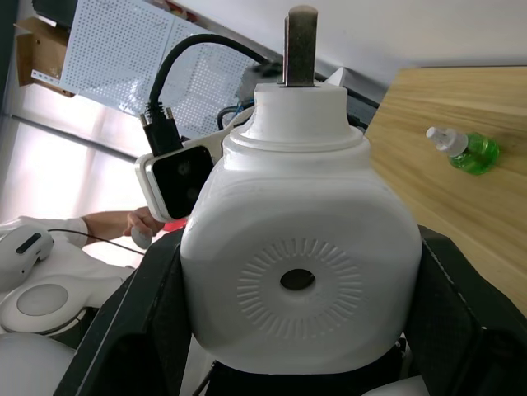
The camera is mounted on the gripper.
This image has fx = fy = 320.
How big is the green bottle at 473,153 along its longest side, in mm? Just the number.
=> 81
Tell me if the green bottle at 473,153 would slide into a 60 millimeters opening without touching the sides.
=> Yes.
Looking at this photo, what's the depth of the green bottle at 473,153, in mm? Just the number.
=> 359
